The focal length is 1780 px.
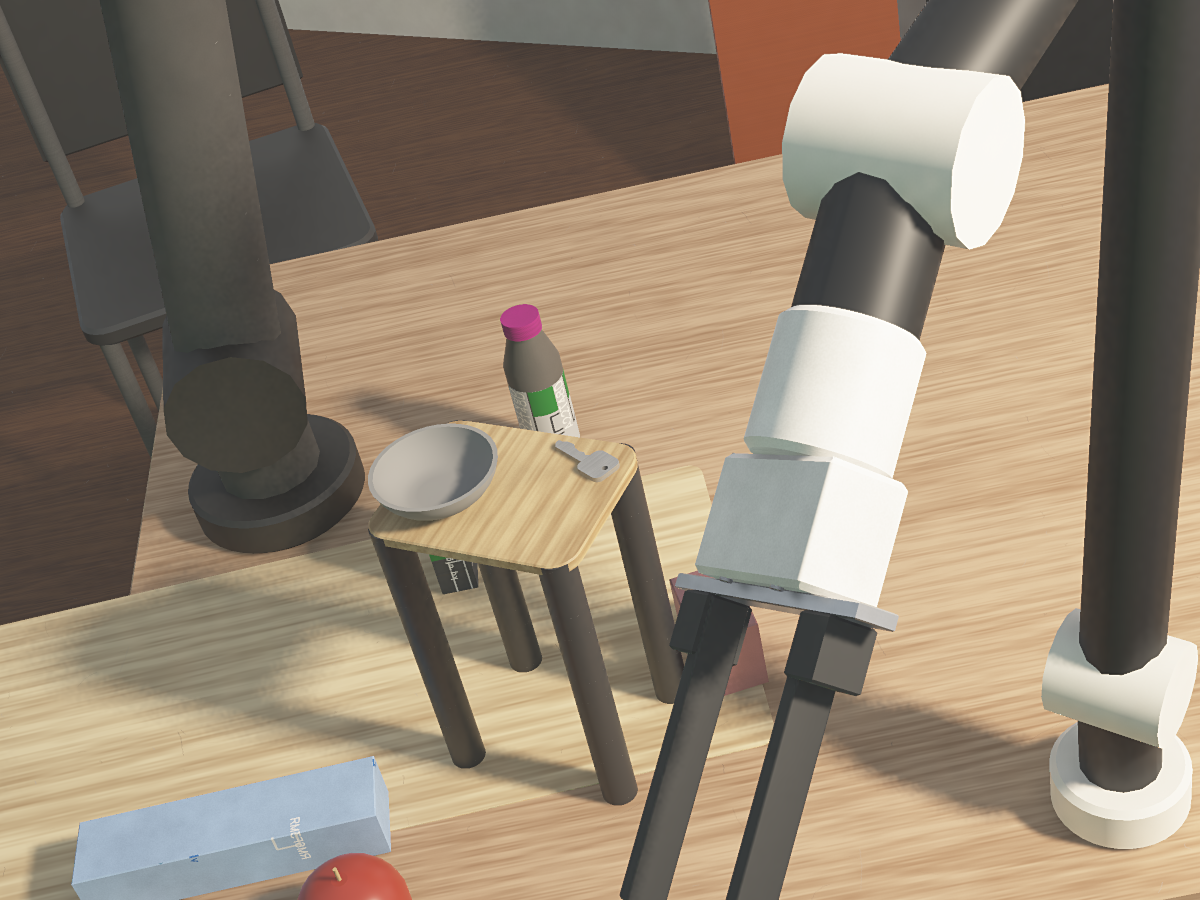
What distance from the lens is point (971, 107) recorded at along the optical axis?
0.616 meters

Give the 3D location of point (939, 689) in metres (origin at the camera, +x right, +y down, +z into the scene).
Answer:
(0.224, 0.158, 1.176)

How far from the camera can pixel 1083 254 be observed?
151.3 centimetres

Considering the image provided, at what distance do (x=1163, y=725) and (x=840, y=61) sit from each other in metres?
0.497

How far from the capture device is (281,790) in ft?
3.815

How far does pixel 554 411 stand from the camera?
54.50 inches

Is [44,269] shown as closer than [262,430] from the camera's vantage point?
No

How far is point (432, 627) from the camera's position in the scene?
111.8 centimetres

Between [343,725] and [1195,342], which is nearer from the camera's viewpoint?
[343,725]

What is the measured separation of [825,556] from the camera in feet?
1.977

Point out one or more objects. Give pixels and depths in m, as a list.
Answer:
- bowl [434, 471]: 1.098 m
- bottle [536, 374]: 1.359 m

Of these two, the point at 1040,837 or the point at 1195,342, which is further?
the point at 1195,342

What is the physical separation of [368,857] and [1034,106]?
101.8 centimetres

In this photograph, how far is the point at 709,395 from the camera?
4.793 feet

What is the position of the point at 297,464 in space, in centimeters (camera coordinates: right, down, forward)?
(-23.9, 1.1, 140.6)

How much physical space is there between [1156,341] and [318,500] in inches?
28.66

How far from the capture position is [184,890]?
1153 millimetres

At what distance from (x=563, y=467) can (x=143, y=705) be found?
421 mm
